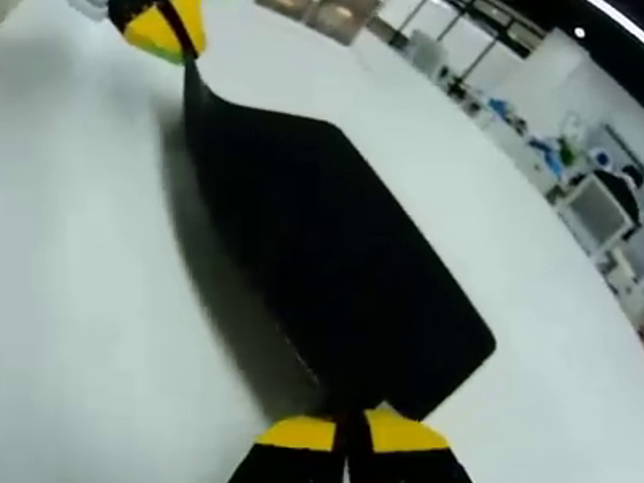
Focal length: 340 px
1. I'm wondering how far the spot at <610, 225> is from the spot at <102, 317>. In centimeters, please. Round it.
About 235 centimeters.
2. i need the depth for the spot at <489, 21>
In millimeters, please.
About 4331 millimeters.
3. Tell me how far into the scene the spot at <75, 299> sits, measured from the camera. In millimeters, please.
About 107 millimeters.
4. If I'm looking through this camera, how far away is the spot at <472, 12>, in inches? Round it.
About 176 inches.
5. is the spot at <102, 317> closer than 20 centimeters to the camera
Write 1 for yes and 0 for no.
1
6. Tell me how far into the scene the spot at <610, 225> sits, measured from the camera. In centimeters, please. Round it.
About 155 centimeters.
